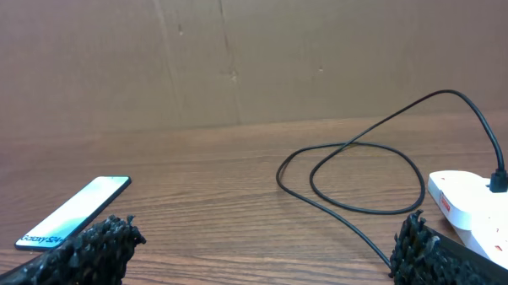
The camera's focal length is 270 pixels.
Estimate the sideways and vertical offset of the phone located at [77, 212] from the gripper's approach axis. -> left: 288 millimeters, down: 210 millimeters
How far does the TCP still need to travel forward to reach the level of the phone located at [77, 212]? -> approximately 248 millimeters
